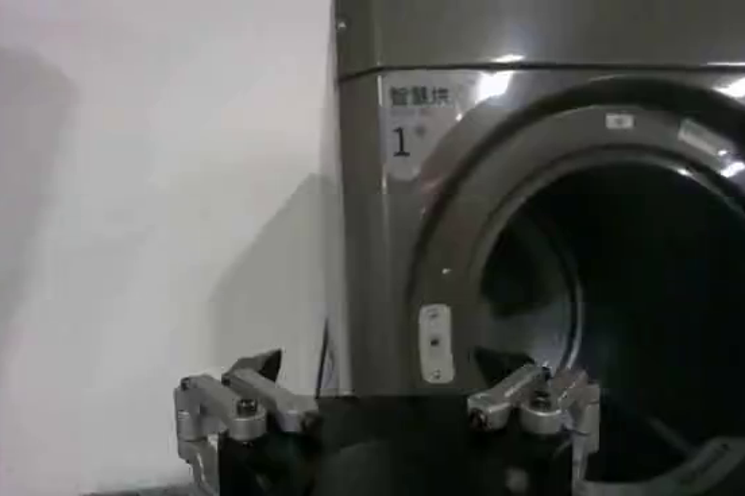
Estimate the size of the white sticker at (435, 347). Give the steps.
Physical size ≈ 8.4 cm
Edge pixels: (433, 304), (437, 383)
Apparent size = sqrt((437 - 433)^2 + (383 - 304)^2) = 79 px
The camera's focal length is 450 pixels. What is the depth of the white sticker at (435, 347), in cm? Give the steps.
Distance from the camera = focal length * physical size / apparent size = 450 * 8.4 / 79 = 47.8 cm
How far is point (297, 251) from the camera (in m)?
1.17
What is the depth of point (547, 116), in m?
0.50
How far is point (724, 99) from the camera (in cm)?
51.8
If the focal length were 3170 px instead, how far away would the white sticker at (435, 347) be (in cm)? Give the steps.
Distance from the camera = focal length * physical size / apparent size = 3170 * 8.4 / 79 = 337.1 cm
